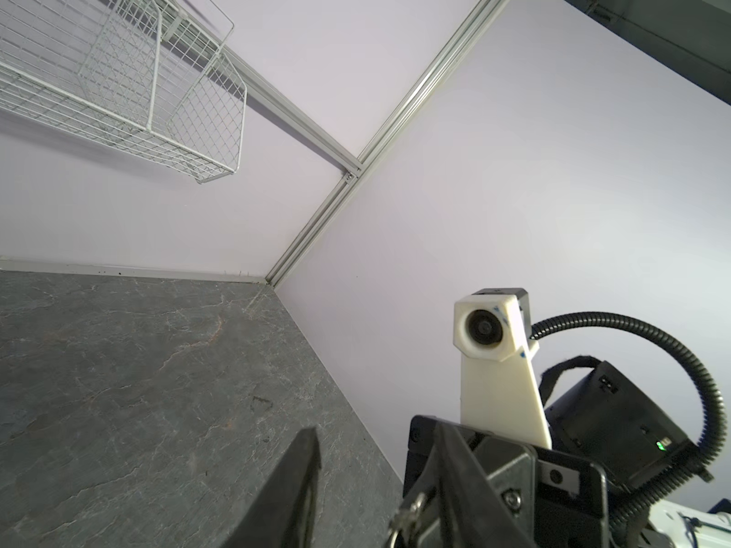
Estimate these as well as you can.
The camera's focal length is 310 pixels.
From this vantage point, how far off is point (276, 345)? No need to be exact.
Approximately 70 cm
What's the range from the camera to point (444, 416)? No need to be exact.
Approximately 70 cm
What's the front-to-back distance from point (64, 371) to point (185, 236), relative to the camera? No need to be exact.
Approximately 24 cm
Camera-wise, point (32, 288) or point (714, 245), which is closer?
Point (32, 288)
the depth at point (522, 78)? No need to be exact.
Approximately 68 cm
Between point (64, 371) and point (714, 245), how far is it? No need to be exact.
Approximately 101 cm
